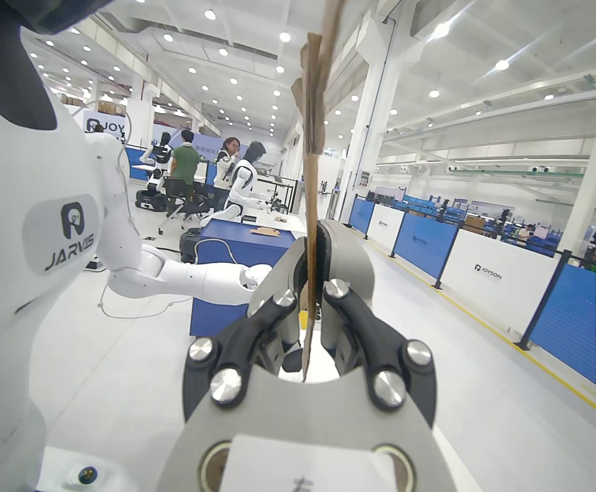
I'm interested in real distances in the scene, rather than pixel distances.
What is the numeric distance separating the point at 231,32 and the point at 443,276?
21.694 ft

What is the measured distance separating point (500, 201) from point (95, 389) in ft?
23.786

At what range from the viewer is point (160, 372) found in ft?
4.284

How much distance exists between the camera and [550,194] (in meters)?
4.336

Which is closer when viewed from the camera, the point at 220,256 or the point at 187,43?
the point at 220,256

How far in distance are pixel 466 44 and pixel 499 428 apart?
534.5cm

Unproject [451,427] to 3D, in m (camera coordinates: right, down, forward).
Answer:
(0.977, 1.273, 1.432)

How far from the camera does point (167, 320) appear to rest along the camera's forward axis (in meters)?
1.739

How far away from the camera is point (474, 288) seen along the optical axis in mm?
3392

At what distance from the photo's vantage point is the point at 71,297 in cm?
162.8

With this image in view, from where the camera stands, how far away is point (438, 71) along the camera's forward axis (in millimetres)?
4428

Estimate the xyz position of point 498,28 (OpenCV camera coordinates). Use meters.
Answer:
(2.945, -3.205, 3.101)

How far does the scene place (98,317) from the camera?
1.552m

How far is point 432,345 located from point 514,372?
2.719 feet

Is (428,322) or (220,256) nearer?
(220,256)

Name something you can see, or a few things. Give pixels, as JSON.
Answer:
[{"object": "sheet", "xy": [314, 163]}]

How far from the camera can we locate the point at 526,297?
104.99 inches

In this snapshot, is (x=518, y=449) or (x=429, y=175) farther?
(x=429, y=175)
